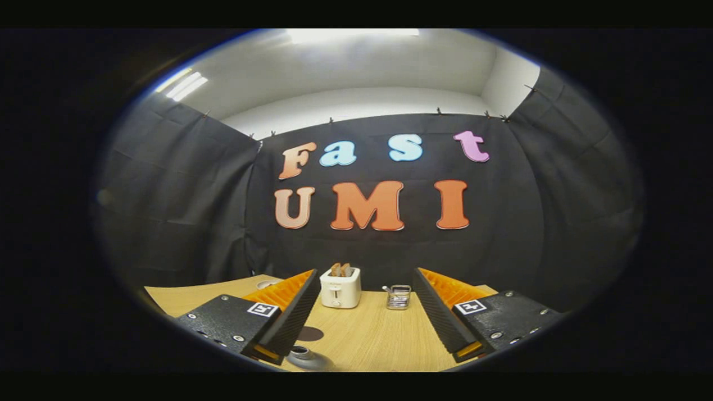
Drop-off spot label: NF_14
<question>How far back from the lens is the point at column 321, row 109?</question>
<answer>172.4 cm</answer>
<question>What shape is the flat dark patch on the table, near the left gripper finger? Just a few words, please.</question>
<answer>Round, like a disc</answer>
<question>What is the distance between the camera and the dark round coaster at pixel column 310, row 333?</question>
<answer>36.6 cm</answer>
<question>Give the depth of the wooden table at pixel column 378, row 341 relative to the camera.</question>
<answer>33.0 cm</answer>
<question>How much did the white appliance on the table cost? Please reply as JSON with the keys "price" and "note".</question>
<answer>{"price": null, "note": "The photo doesn't show what it cost, so I can't tell."}</answer>
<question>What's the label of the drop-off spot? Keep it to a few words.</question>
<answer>NF_14</answer>
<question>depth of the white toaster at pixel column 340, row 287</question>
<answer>53.0 cm</answer>
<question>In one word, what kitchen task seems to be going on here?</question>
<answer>Toasting</answer>
